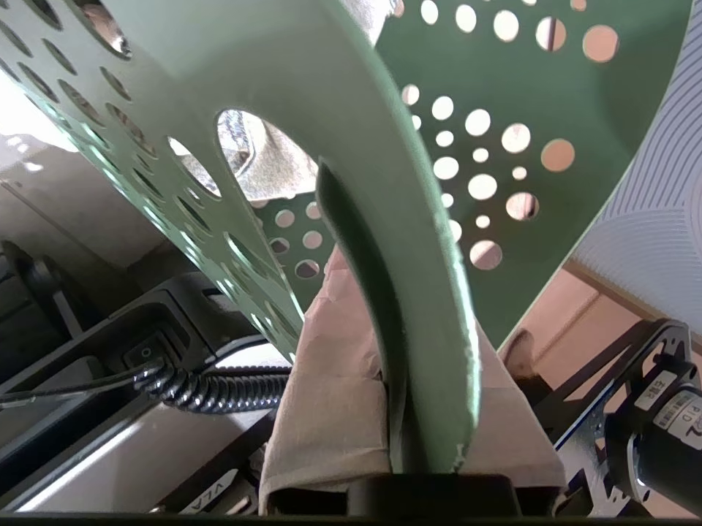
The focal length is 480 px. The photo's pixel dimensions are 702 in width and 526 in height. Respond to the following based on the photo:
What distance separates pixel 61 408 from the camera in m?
0.262

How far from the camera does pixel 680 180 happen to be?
739 mm

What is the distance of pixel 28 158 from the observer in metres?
0.417

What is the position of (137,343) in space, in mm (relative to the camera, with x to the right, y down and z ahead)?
(-150, 56, 328)

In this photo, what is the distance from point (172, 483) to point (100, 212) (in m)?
0.295

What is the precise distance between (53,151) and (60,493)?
30.8 cm

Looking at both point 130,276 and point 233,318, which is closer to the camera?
point 233,318

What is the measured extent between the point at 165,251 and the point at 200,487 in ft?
0.952

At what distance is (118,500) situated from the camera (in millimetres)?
298

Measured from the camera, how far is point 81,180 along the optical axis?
0.459 metres

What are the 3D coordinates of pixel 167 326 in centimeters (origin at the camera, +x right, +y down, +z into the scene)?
(-13.0, 4.4, 33.1)

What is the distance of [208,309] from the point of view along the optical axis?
1.081 ft

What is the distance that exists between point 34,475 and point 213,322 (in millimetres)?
130

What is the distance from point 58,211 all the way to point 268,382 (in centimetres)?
30.6

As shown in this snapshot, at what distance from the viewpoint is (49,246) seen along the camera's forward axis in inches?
18.58

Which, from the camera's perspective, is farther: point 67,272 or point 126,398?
point 67,272

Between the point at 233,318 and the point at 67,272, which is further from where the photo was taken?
the point at 67,272

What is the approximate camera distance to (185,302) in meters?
0.333

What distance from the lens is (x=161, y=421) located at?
288mm

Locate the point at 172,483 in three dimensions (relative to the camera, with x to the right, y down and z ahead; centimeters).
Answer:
(-12.5, 15.4, 32.6)

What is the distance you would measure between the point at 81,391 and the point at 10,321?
0.168 m
